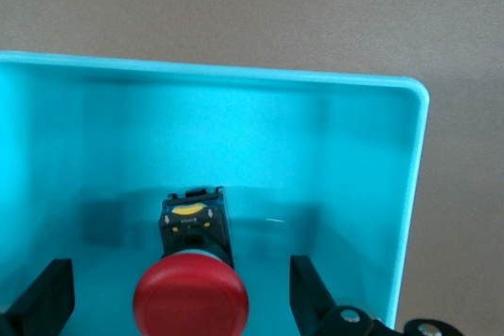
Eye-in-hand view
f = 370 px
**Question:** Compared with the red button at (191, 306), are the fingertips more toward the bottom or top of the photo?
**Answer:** top

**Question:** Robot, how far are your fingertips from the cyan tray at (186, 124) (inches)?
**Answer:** approximately 2.7 inches

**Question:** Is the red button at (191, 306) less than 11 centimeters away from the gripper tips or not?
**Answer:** yes

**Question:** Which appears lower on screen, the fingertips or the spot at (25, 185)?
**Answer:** the fingertips

